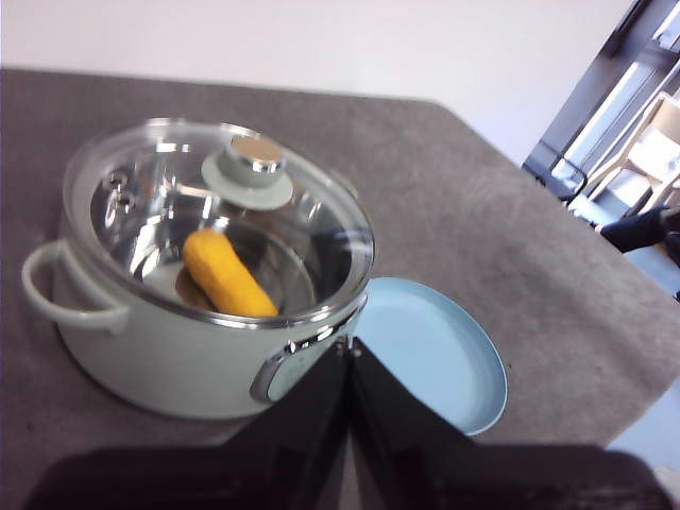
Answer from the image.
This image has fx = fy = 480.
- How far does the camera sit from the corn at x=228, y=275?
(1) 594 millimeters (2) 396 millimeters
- (2) 396 millimeters
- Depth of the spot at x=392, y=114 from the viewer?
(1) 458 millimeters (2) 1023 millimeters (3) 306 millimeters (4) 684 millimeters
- (2) 1023 millimeters
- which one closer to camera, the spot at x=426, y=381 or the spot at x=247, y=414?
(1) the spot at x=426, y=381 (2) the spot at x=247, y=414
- (2) the spot at x=247, y=414
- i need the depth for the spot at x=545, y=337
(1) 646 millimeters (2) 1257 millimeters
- (1) 646 millimeters
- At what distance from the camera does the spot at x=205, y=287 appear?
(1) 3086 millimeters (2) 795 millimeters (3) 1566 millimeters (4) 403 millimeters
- (4) 403 millimeters
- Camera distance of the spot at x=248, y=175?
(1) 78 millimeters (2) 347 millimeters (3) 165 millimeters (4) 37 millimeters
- (2) 347 millimeters
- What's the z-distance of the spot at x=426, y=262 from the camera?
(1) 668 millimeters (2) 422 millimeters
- (1) 668 millimeters
